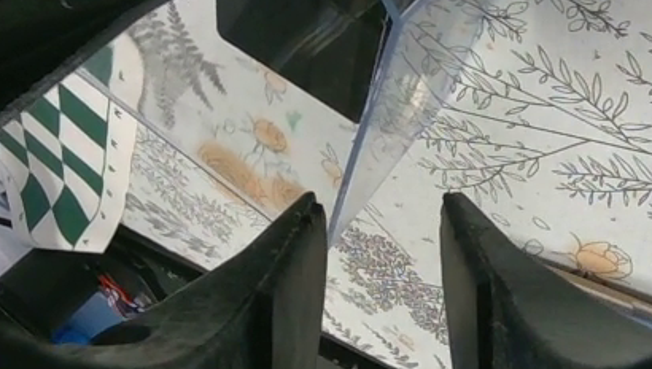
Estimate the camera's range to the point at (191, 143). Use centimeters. Around 33.9cm.
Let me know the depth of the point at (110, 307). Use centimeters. Around 65.2cm.
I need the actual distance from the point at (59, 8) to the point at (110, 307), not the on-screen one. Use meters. Around 0.537m.
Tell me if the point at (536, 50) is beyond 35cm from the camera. Nope.
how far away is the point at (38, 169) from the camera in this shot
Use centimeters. Around 53.1cm.
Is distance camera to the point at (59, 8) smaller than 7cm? Nope.
